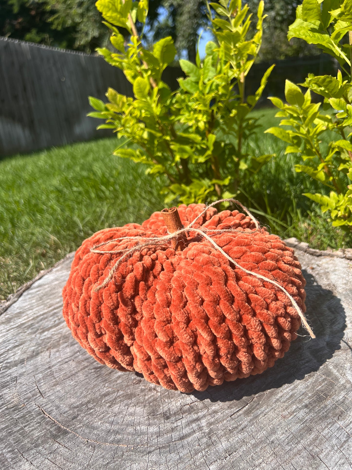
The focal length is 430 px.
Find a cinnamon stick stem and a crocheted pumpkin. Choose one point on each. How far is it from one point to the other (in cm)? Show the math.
Cinnamon stick stem: at (174, 227), depth ~ 40.1 cm
Crocheted pumpkin: at (186, 302), depth ~ 36.0 cm
Difference in the image plane ~ 6.4 cm
Depth difference = 40.1 - 36.0 = 4.1 cm
Total distance = sqrt(difference in the image plane**2 + depth difference**2) = sqrt(6.4**2 + 4.1**2) = 7.6 cm
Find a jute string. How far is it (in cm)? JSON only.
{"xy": [205, 236], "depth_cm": 38.4}
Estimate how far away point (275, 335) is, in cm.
35.4
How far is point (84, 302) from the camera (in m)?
0.389
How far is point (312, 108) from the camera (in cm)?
43.3
